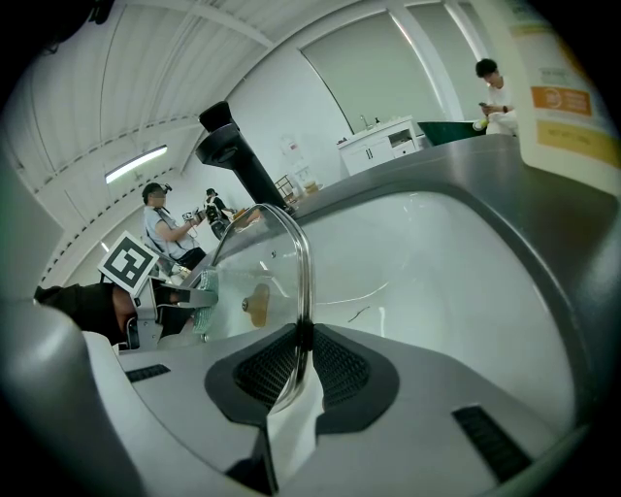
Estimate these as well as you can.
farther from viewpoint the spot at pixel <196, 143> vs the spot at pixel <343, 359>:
the spot at pixel <196, 143>
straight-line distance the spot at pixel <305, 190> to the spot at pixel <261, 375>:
224.3 centimetres
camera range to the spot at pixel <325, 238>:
18.5 centimetres
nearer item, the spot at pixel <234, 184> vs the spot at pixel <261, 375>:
the spot at pixel <261, 375>
